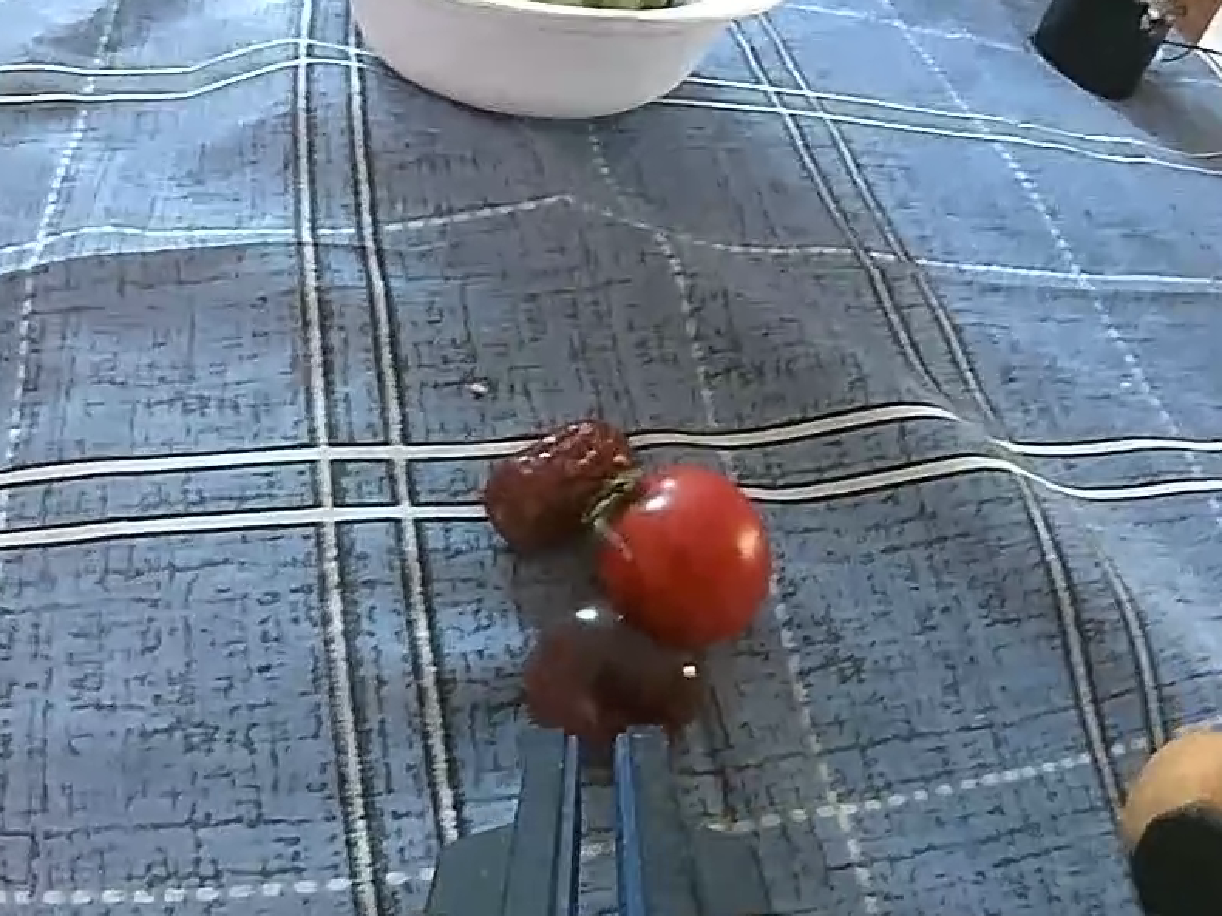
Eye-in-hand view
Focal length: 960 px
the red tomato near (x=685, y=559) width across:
3cm
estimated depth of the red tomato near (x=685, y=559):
17cm
